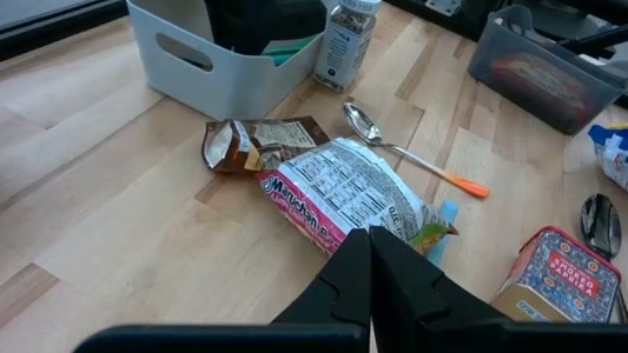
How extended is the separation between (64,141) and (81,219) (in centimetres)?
8.0

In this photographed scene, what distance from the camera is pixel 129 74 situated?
1.251 feet

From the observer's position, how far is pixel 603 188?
0.430m

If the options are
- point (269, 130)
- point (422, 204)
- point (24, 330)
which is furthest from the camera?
point (269, 130)

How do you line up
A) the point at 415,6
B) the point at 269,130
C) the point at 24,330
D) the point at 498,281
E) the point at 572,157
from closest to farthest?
the point at 24,330 → the point at 498,281 → the point at 269,130 → the point at 572,157 → the point at 415,6

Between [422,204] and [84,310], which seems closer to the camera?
[84,310]

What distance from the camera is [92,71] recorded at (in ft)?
1.222

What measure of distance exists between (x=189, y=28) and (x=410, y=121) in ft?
0.862

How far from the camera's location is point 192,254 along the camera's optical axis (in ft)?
0.874

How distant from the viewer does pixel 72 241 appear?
255 millimetres

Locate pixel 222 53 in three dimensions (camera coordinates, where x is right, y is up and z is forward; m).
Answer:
(-0.071, 0.096, 0.299)

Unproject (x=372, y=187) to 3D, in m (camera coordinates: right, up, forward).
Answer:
(0.042, -0.008, 0.267)

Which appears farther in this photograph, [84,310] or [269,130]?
[269,130]

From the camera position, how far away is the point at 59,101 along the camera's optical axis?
0.337 m

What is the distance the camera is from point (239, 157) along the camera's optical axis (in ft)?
0.991

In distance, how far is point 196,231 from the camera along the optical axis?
280 millimetres

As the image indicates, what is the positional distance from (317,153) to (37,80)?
264 mm

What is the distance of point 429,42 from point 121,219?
516 mm

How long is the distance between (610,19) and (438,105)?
79.8cm

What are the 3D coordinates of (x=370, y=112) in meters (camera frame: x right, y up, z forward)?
(0.064, 0.073, 0.429)

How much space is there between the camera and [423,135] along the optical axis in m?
0.422

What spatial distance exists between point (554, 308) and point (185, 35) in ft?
1.090

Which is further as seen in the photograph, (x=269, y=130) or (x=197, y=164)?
(x=269, y=130)
